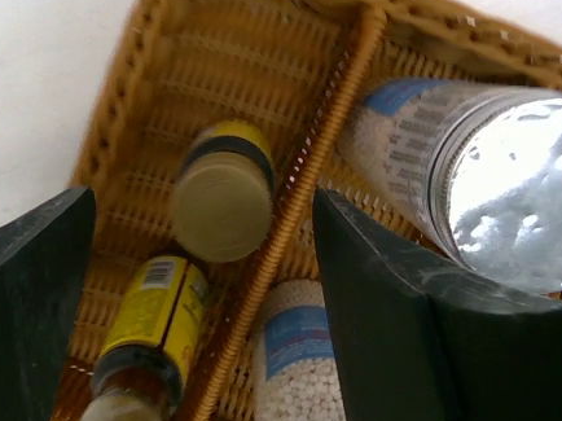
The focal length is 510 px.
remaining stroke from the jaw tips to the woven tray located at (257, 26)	5.8 inches
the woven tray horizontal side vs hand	Right
